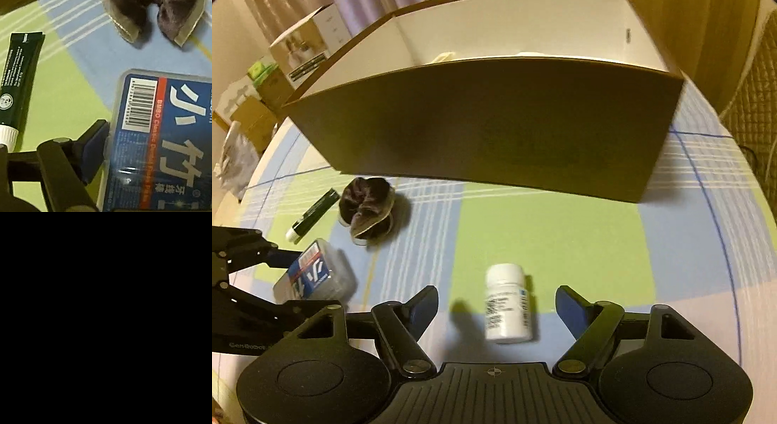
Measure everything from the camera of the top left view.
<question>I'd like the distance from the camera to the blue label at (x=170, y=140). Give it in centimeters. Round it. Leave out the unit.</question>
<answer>13</answer>
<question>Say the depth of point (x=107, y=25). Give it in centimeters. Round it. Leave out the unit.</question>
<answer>20</answer>
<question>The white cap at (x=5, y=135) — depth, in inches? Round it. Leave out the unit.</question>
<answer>7</answer>
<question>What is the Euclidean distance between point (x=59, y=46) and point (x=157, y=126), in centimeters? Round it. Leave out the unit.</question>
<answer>10</answer>
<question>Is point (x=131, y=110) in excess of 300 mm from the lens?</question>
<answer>No.</answer>
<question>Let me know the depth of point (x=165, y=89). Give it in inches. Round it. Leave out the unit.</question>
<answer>5</answer>
